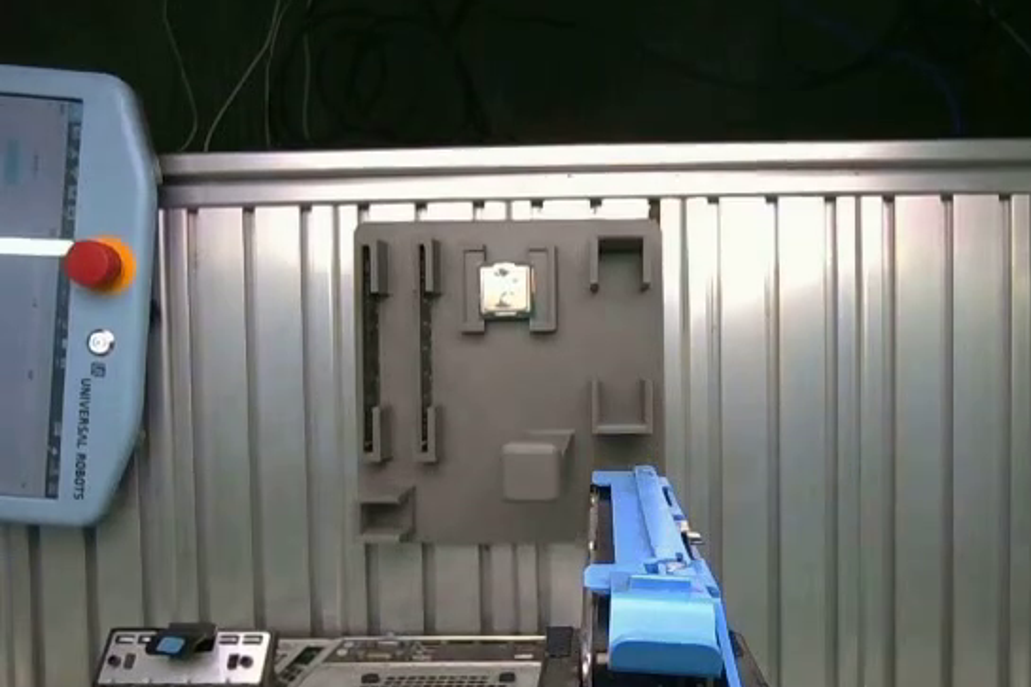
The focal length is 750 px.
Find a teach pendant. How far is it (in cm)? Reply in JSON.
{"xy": [59, 288], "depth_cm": 47.9}
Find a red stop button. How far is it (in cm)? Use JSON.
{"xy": [93, 265], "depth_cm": 45.7}
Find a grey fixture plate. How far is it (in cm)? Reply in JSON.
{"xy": [513, 385], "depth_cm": 50.3}
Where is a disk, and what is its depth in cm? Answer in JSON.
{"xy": [655, 572], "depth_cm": 15.2}
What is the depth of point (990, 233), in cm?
50.5
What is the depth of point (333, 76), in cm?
132.3
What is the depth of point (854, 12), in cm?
131.9
